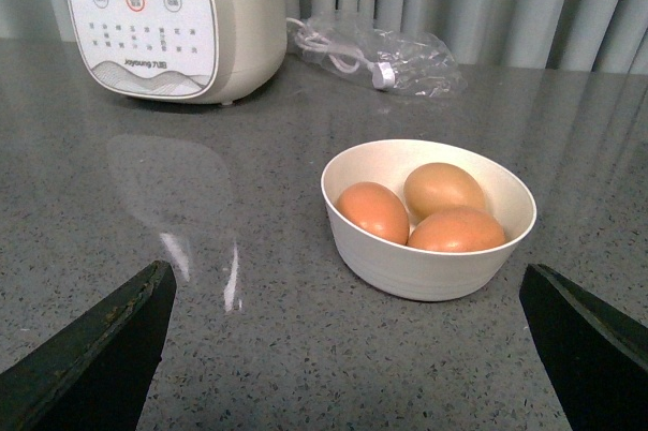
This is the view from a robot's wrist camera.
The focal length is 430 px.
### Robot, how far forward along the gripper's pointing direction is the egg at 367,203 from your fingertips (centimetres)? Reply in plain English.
The axial distance from the jaws to the egg at 367,203 is 12.3 cm.

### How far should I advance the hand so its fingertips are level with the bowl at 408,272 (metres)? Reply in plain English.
The gripper's remaining advance to be level with the bowl at 408,272 is 0.082 m.

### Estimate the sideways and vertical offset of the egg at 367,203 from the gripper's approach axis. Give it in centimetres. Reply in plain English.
Aligning the claw with the egg at 367,203 in the gripper's frame takes 2.6 cm to the right and 6.1 cm down.

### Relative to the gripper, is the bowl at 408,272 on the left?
No

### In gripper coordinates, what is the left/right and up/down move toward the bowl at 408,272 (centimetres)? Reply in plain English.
To line the gripper up with the bowl at 408,272 in its own frame, it should move 4.2 cm to the right and 7.4 cm down.

